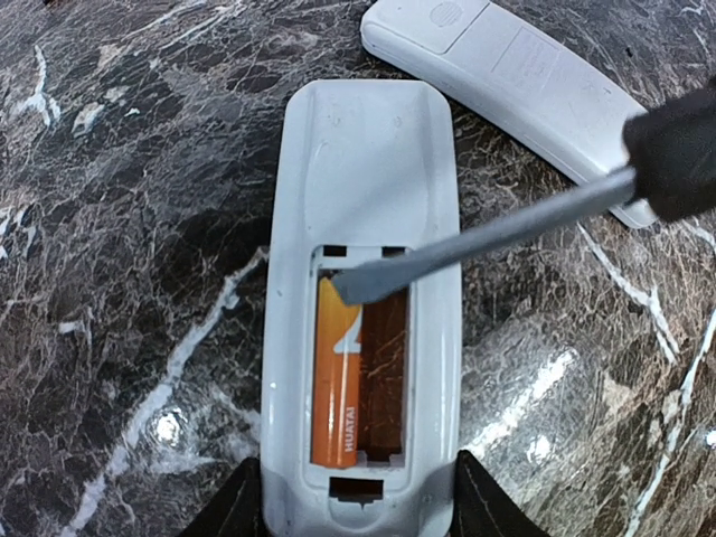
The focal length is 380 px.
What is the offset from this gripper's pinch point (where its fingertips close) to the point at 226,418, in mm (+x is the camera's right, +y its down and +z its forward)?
(-37, -12, 7)

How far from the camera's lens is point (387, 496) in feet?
0.250

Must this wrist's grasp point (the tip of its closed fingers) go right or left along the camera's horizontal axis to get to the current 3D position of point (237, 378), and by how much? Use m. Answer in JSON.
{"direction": "left", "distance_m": 0.034}

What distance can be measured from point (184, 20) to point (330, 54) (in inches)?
2.80

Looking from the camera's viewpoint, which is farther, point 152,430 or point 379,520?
point 152,430

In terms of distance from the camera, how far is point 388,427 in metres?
0.086

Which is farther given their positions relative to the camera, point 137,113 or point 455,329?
point 137,113

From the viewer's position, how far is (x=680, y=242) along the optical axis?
0.124 m

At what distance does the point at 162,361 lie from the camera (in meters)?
0.102

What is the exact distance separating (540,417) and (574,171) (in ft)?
0.276

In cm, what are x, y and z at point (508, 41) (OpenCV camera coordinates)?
(6.0, -8.5, 11.8)

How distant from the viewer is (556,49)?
0.119 metres

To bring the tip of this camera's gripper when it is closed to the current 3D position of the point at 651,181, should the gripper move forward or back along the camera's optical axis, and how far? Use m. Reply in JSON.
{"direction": "back", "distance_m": 0.062}

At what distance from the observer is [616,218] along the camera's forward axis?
123 mm

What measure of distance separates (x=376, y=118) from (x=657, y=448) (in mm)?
156

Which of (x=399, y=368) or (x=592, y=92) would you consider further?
(x=592, y=92)

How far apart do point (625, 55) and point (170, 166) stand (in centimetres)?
23.1

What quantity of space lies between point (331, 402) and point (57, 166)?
5.22 inches

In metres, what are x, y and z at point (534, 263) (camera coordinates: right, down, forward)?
(0.061, -0.002, 0.116)

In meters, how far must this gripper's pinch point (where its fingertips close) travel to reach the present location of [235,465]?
0.035

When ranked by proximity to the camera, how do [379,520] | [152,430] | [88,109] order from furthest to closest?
[88,109], [152,430], [379,520]

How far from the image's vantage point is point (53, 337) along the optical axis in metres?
0.100

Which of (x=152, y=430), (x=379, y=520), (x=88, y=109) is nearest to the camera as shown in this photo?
(x=379, y=520)

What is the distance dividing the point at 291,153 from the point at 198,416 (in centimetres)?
7.8

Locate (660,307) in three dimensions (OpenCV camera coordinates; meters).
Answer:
(0.122, 0.014, 0.116)

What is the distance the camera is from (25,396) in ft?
0.310

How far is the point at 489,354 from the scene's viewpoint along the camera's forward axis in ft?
0.355
